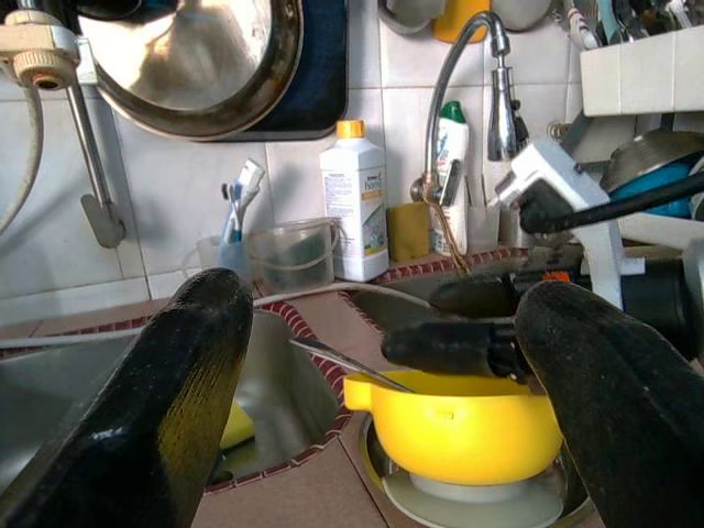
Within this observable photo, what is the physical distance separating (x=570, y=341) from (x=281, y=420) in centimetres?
55.5

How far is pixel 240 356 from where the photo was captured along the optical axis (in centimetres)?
9.1

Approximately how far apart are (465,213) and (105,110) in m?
0.55

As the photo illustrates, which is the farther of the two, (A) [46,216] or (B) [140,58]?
(A) [46,216]

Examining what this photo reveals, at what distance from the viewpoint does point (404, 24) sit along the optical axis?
26.38 inches

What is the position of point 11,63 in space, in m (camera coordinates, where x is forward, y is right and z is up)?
(0.376, -0.291, 0.169)

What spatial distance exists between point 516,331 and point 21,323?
0.68m

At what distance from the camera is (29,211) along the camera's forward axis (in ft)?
1.85

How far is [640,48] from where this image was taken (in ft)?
1.98

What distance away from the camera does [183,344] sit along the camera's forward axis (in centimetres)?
6.6

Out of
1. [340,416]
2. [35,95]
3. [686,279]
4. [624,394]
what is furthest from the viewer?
[35,95]

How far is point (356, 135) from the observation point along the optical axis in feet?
2.07

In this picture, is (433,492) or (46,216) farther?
(46,216)

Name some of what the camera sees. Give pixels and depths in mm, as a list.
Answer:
- bowl (462, 435): 220 mm

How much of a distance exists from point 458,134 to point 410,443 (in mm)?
580

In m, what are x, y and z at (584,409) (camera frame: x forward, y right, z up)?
(0.076, 0.040, -0.026)

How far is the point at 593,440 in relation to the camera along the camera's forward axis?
0.07 metres

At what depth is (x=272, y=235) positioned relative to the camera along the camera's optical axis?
1.908 feet
